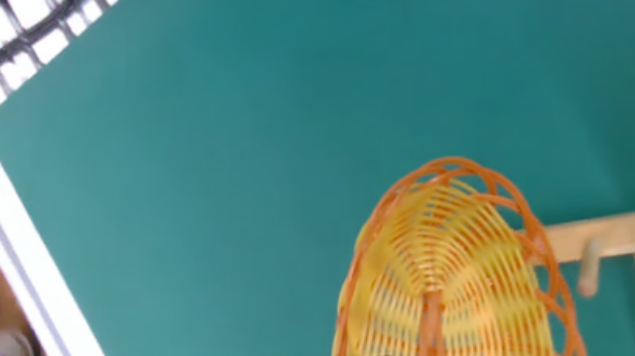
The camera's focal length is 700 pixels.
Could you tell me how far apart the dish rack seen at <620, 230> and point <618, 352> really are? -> About 8.3 centimetres
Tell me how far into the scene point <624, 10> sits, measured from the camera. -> About 40.5 centimetres
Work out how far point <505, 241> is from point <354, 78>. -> About 23.9 centimetres
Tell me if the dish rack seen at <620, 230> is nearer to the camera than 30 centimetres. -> No
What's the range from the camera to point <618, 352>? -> About 43.4 centimetres
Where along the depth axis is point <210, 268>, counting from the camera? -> About 54.3 centimetres
